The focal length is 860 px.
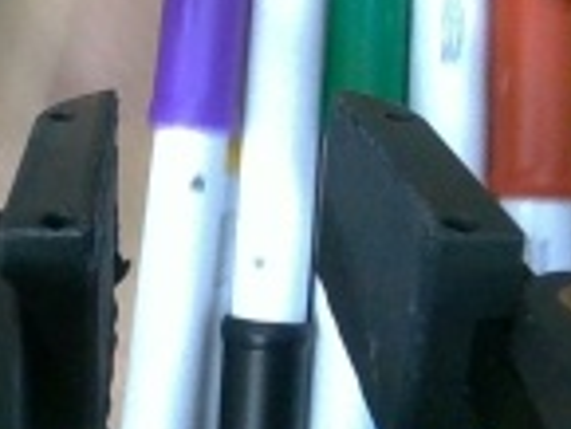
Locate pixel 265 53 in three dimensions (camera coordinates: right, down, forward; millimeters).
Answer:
(-4, -31, 163)

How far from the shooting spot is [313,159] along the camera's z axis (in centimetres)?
16.4

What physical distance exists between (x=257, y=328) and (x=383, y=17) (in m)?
0.064

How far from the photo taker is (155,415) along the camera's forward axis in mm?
159

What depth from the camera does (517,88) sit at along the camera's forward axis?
16.5 cm

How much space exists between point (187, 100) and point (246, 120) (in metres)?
0.012

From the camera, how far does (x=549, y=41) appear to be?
165 millimetres

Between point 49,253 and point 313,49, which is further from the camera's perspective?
point 313,49

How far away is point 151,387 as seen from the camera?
0.159m

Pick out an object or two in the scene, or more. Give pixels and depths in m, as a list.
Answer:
- purple-capped marker [198,13]: 0.158 m

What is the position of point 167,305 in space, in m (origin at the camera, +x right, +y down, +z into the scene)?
(-0.022, 0.017, 0.159)

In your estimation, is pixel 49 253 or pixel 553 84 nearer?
pixel 49 253

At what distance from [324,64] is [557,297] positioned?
0.328 ft

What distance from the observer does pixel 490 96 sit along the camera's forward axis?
0.169 m

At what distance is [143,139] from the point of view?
7.81 inches

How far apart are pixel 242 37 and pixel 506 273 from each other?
0.321ft

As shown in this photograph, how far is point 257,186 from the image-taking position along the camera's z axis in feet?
0.526
